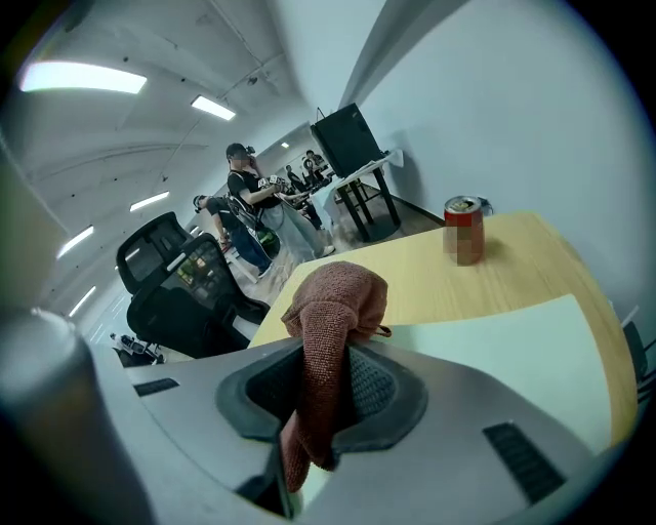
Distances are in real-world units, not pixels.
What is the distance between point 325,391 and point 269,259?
2819 mm

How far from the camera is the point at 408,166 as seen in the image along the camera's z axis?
4.134 feet

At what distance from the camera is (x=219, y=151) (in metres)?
3.279

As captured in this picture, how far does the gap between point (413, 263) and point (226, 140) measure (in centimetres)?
522.2

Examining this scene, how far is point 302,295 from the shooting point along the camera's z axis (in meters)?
0.107

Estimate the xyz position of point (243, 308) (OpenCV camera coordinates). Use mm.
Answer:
(-428, 253, 722)

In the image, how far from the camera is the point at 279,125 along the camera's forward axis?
10.559 ft

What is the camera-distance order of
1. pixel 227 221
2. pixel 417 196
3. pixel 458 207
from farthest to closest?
1. pixel 227 221
2. pixel 417 196
3. pixel 458 207

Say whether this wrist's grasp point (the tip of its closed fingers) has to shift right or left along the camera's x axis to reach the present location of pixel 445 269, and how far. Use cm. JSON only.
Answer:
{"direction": "right", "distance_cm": 18.9}

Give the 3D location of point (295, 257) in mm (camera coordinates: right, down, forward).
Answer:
(-363, -13, 1782)

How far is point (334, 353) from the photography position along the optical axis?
0.263 feet

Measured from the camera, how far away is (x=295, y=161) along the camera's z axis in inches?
152.39

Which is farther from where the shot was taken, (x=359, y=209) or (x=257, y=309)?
(x=359, y=209)

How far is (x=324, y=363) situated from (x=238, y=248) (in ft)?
8.994

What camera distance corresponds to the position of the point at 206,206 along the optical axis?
201.0 centimetres

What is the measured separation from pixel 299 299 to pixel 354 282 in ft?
0.134

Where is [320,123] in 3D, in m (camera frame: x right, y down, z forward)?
(-0.049, -1.016, 0.944)

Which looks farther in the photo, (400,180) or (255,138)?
(255,138)

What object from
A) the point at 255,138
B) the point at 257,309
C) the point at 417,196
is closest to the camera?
the point at 257,309

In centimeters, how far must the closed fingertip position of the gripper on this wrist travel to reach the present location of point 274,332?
25.0

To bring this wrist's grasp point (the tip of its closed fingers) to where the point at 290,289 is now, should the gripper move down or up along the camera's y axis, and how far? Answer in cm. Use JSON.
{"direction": "down", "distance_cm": 3.0}

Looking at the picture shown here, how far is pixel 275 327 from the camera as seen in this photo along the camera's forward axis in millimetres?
319

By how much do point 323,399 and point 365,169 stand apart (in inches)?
51.39

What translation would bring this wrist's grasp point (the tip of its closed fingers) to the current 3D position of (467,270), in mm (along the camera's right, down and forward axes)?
(211, -37, 72)

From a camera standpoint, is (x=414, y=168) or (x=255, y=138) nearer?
(x=414, y=168)

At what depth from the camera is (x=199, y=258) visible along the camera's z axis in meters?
0.561

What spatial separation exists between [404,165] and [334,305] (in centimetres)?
173.5
